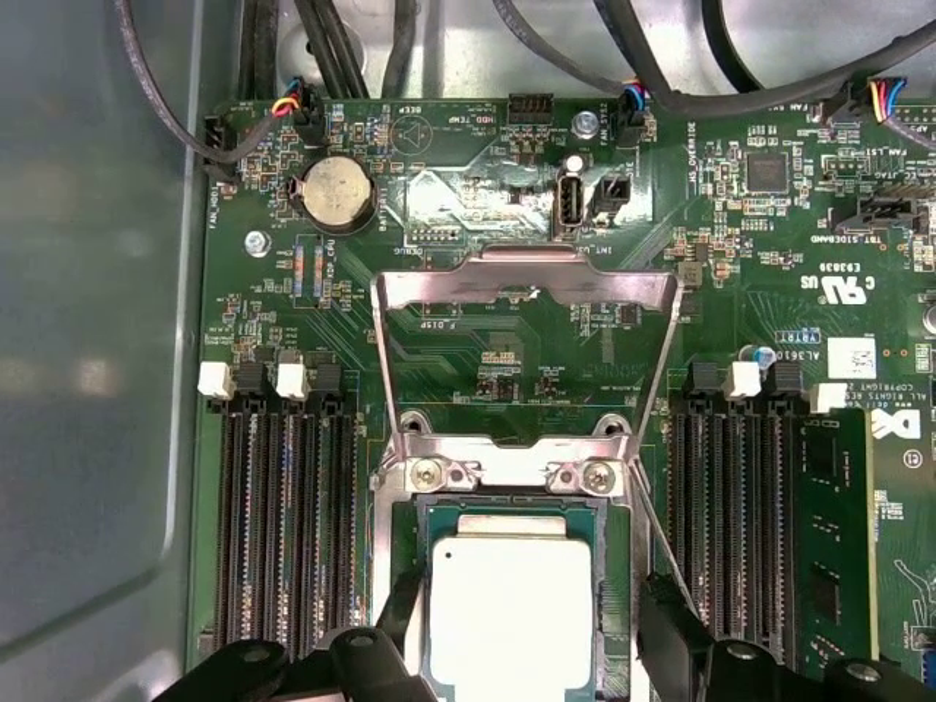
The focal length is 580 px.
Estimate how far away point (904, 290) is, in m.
0.160
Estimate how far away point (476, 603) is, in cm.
15.1
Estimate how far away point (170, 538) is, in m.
0.156
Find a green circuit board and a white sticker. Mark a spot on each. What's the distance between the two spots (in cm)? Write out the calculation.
Green circuit board: at (739, 205), depth ≈ 16.4 cm
White sticker: at (853, 354), depth ≈ 16.0 cm
Offset across the image ≈ 5.2 cm
Depth offset = 16.4 - 16.0 = 0.4 cm
Distance = √(offset across the image² + depth offset²) = √(5.2² + 0.4²) = 5.2 cm
